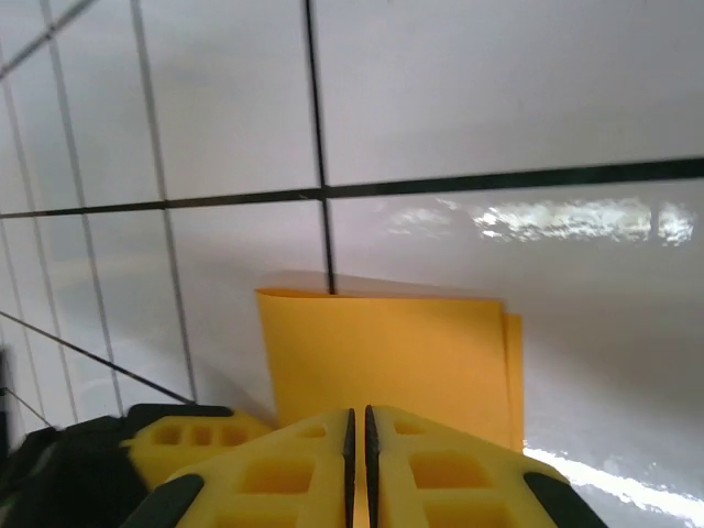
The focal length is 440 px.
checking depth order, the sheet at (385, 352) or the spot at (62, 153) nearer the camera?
sheet at (385, 352)
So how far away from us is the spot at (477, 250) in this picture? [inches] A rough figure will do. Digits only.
4
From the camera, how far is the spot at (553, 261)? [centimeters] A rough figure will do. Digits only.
10
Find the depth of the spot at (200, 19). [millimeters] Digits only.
157
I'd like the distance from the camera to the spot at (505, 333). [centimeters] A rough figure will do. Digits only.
11
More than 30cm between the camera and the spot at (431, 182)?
no
